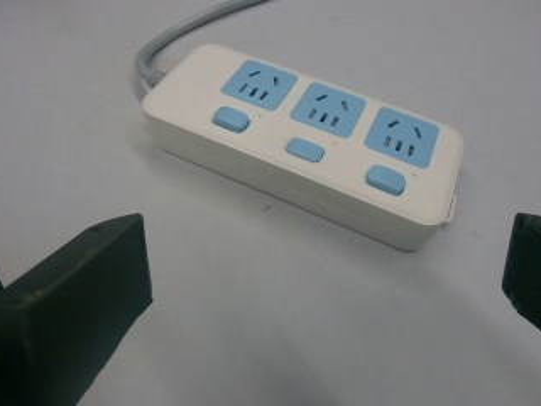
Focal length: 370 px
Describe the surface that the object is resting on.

It is a plain, smooth, pale grey or white surface.

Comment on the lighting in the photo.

The lighting is soft and rather dim, with only faint shadows.

In this image, is the surface at (480, 185) over 8.6 cm away from the camera?

yes

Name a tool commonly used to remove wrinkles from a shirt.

A clothes iron

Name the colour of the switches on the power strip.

Blue

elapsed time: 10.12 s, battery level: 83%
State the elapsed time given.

10.12 s

